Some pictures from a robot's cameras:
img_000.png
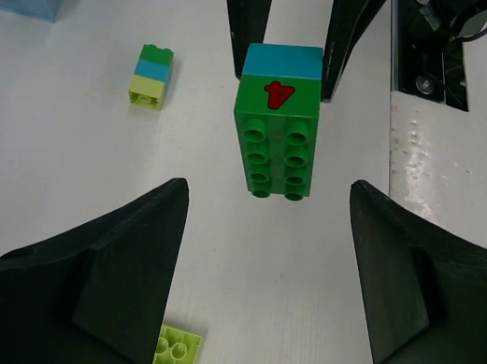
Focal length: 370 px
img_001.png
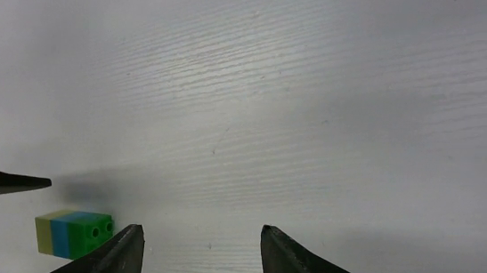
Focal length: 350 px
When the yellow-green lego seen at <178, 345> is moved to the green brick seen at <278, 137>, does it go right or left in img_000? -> right
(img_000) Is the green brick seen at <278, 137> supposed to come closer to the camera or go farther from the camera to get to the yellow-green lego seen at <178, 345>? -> farther
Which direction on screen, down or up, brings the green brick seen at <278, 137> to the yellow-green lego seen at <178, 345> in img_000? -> down
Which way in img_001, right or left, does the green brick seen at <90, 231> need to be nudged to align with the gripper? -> right
